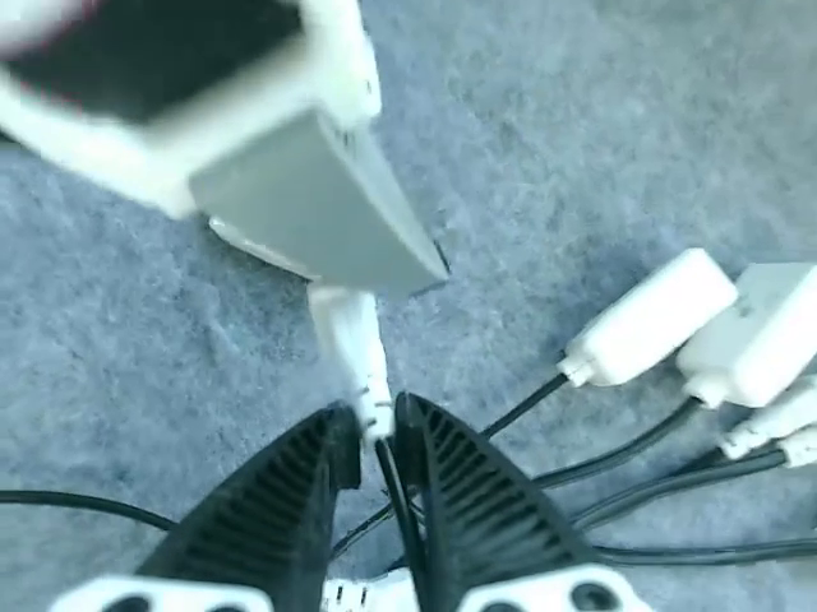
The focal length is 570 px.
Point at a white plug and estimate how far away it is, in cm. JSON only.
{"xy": [673, 302], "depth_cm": 17.5}
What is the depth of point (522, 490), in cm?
9.7
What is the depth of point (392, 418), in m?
0.125
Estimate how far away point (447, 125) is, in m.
0.222
